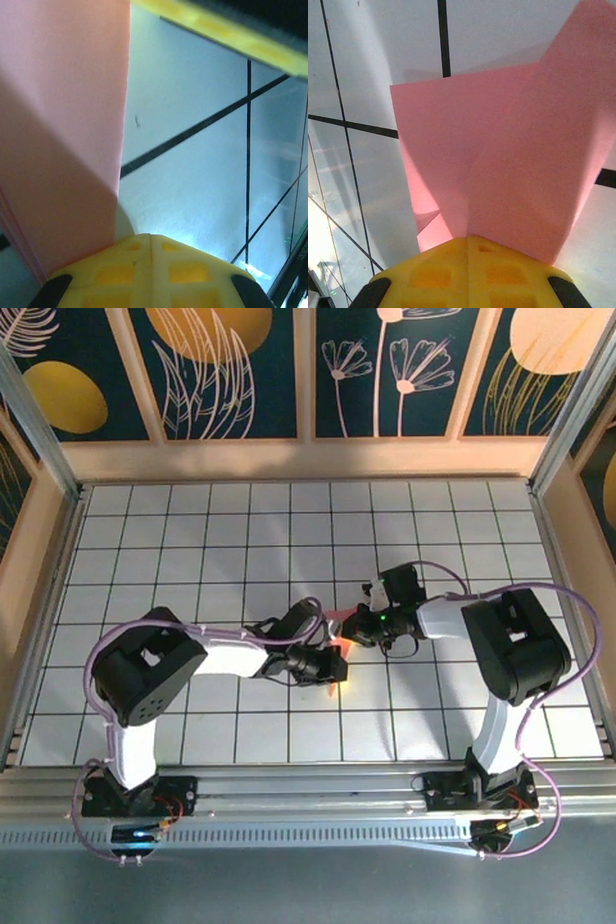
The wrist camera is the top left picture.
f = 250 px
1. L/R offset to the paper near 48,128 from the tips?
0.9in left.
